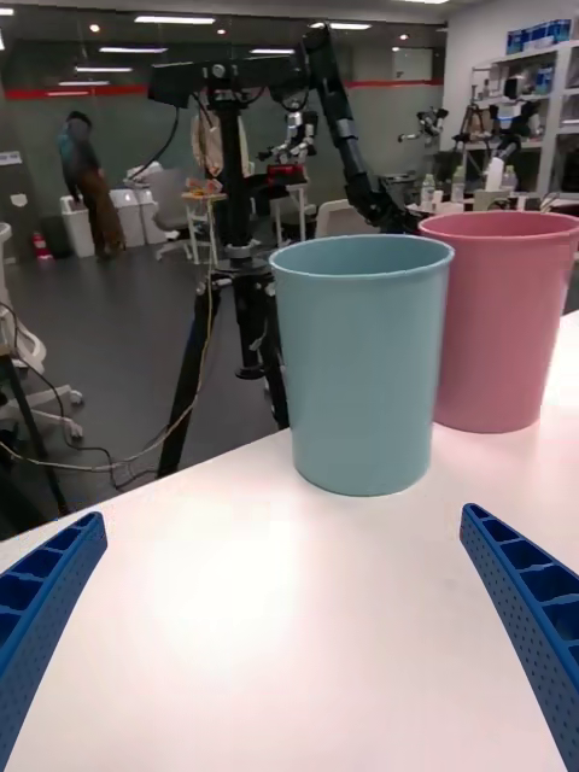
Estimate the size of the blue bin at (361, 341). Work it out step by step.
Physical size ≈ 26.6 cm
Opposite edges: (361, 235), (361, 495)
Apparent size = 495 - 235 = 260 px
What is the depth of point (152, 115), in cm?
619.3
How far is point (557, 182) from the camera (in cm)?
651.6
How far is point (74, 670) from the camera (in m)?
0.331
